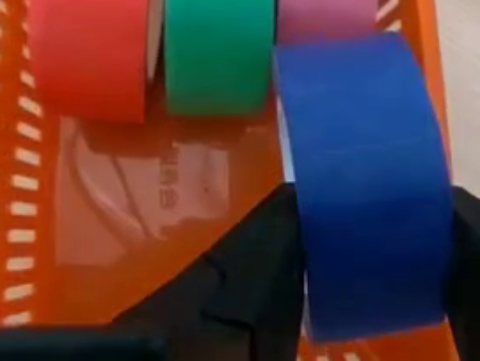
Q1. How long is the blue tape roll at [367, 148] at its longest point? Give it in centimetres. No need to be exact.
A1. About 5 cm

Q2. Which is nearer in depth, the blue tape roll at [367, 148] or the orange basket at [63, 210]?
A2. The blue tape roll

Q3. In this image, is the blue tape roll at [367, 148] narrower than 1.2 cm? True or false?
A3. False

